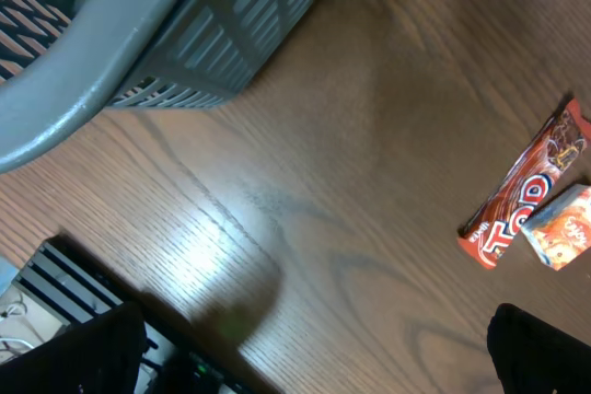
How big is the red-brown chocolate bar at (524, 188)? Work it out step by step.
Actual span: about 17.1 cm
Opposite edges: (472, 255), (582, 116)
Span in pixels = sqrt((582 - 472)^2 + (255 - 116)^2) = 177 px
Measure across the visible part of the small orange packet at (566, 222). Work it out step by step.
Actual span: about 5.3 cm
Opposite edges: (552, 202), (586, 249)
Span in pixels = sqrt((586 - 552)^2 + (249 - 202)^2) = 58 px
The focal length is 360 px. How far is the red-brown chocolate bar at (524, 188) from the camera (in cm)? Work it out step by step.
Depth = focal length * actual span / span in pixels = 360 * 17.1 / 177 = 34.8 cm
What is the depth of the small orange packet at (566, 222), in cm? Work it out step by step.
Depth = focal length * actual span / span in pixels = 360 * 5.3 / 58 = 32.9 cm
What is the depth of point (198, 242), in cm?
37.1
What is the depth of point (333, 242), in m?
0.370
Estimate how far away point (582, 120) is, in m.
0.343
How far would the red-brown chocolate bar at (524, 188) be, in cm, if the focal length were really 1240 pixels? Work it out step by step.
Depth = focal length * actual span / span in pixels = 1240 * 17.1 / 177 = 119.8 cm
